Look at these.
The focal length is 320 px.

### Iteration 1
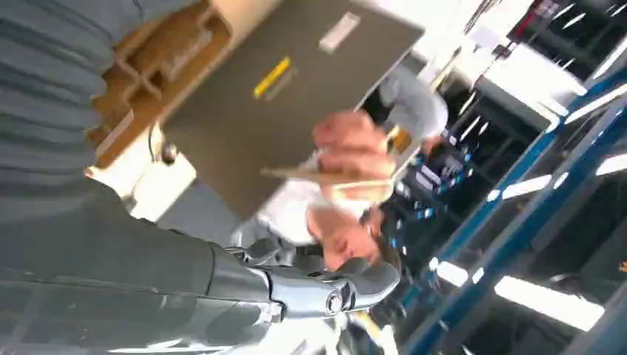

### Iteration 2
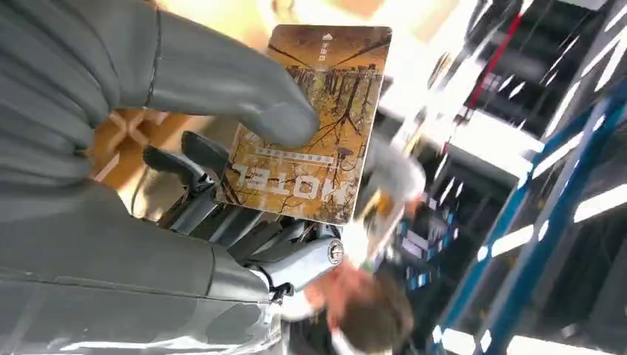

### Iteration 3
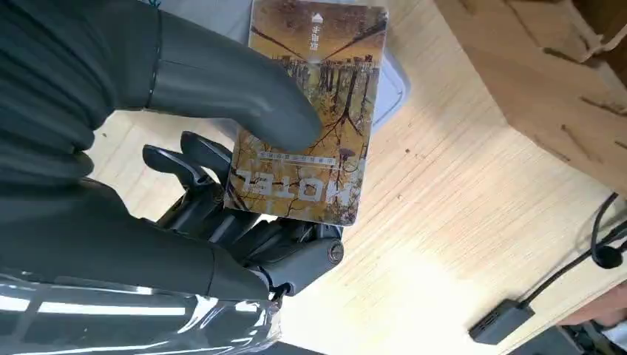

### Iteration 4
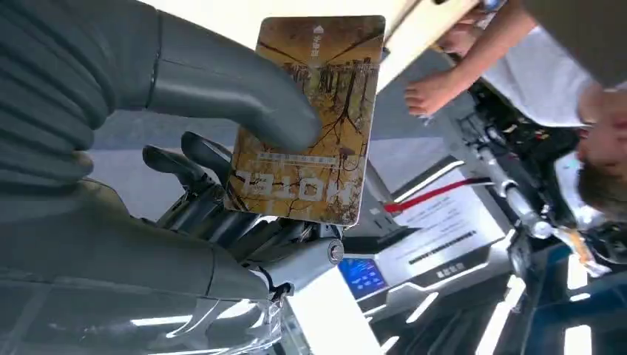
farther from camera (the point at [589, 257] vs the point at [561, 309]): point at [561, 309]
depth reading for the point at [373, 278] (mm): 7195
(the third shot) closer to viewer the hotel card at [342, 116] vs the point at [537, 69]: hotel card at [342, 116]
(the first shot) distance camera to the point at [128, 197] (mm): 592
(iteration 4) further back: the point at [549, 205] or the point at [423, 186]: point at [423, 186]
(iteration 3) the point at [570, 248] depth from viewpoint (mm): 358
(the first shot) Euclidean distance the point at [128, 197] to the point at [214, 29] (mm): 414
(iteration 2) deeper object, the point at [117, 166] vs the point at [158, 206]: point at [158, 206]
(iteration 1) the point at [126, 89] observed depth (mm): 287
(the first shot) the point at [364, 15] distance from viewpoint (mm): 450
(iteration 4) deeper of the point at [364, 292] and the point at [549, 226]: point at [364, 292]
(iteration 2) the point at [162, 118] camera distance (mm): 319
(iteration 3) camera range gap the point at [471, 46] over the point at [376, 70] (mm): 63
